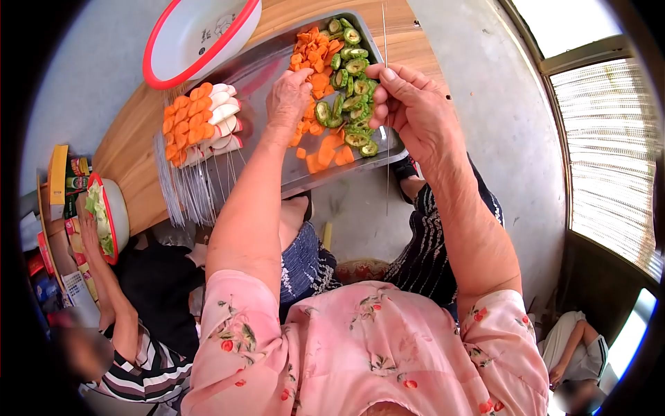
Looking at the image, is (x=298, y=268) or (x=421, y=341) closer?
(x=421, y=341)

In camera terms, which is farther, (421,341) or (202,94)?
(202,94)

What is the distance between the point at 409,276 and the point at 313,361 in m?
0.245

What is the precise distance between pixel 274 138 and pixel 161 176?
1.508 feet

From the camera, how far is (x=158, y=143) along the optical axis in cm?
41.9

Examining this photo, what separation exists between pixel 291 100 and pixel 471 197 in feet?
0.886

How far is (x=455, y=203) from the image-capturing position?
0.663 feet

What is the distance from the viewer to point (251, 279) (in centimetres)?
19.4

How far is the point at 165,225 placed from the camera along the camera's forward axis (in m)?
0.782

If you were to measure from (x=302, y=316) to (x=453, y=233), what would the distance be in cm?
23.4

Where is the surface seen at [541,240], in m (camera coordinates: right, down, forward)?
(0.940, 0.174, 0.683)

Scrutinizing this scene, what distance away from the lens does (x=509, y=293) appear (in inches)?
7.25

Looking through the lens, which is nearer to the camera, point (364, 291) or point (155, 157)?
point (364, 291)

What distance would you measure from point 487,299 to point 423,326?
8.8 cm

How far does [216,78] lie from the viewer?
35.2cm

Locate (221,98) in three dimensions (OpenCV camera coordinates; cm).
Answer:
(-24.9, -21.1, 33.7)

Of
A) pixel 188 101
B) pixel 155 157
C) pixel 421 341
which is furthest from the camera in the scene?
pixel 155 157

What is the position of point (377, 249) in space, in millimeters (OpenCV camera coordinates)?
(118, 166, 764)

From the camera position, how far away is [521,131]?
0.613 metres

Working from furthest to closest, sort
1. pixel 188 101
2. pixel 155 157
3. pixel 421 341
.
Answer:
pixel 155 157 > pixel 188 101 > pixel 421 341

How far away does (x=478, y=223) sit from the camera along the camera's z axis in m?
0.197

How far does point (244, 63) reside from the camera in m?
0.348

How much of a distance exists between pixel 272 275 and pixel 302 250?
0.121 meters
